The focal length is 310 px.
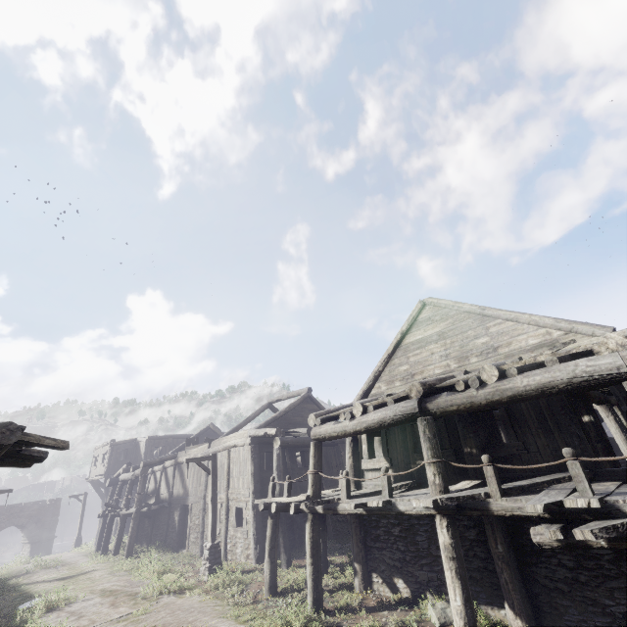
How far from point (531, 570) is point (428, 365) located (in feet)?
18.8

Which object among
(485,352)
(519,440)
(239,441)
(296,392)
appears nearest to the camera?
(519,440)

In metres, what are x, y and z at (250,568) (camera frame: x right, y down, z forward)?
(-2.74, 11.09, 13.62)

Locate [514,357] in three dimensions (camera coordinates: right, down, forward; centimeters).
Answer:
(583, 126, 909)

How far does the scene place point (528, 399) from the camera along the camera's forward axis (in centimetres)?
670

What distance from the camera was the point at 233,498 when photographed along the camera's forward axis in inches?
659

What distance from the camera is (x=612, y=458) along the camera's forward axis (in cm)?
545

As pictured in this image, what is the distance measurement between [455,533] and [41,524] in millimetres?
45895

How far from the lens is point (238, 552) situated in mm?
15102

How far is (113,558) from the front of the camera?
64.9ft

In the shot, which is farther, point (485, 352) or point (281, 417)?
point (281, 417)

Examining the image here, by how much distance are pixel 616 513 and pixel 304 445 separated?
44.1 ft

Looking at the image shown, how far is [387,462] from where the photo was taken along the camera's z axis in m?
10.9

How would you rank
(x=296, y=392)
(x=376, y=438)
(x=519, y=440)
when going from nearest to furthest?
(x=519, y=440) < (x=376, y=438) < (x=296, y=392)

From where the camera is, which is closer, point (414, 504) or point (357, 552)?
point (414, 504)

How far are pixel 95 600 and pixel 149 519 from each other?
40.9 feet

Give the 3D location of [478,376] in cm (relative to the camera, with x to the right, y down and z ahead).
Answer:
(400, 153, 760)

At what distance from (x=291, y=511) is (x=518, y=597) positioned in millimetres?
6221

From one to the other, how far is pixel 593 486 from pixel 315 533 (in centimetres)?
735

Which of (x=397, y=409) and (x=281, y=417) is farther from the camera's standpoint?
(x=281, y=417)

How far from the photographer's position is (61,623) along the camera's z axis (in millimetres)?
9633

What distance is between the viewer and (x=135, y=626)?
9273 mm

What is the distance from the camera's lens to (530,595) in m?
7.32
